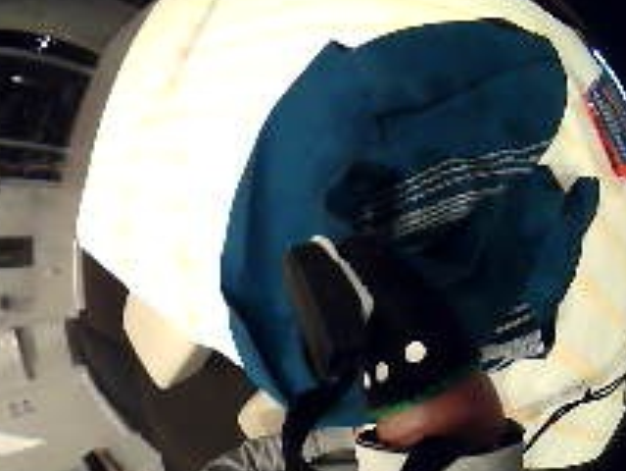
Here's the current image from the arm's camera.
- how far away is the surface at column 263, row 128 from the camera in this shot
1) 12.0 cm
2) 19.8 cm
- 2) 19.8 cm
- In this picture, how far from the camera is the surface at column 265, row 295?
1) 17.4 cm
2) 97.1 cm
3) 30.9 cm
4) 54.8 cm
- 1) 17.4 cm
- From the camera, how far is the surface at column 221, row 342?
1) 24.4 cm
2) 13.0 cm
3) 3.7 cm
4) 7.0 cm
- 1) 24.4 cm
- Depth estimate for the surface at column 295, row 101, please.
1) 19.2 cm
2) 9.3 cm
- 1) 19.2 cm
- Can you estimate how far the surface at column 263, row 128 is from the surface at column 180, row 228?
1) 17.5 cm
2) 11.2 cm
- 1) 17.5 cm
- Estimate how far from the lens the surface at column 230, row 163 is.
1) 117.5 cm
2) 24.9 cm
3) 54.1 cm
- 2) 24.9 cm
